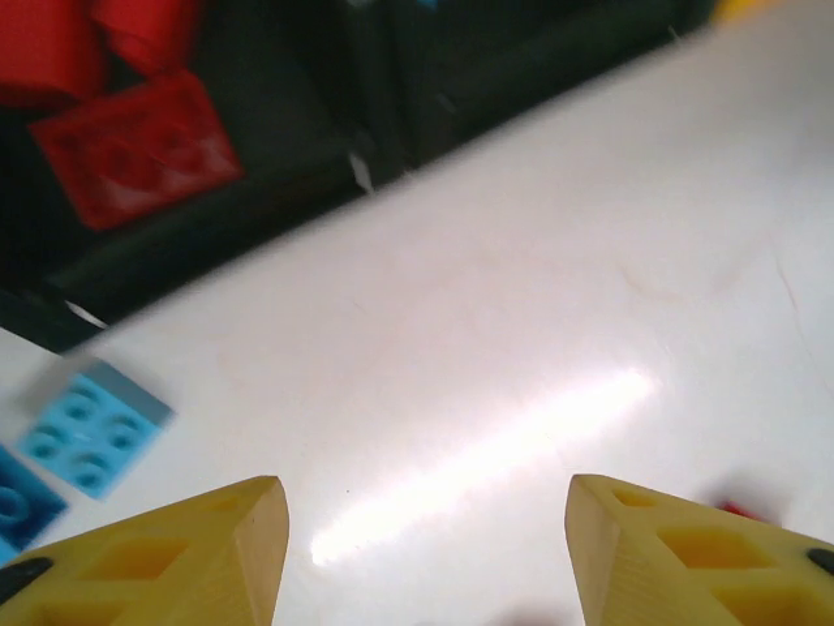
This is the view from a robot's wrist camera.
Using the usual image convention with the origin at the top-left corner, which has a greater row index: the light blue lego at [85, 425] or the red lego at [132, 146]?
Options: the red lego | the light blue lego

the light blue lego

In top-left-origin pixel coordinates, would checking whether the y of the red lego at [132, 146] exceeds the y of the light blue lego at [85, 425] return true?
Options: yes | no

no

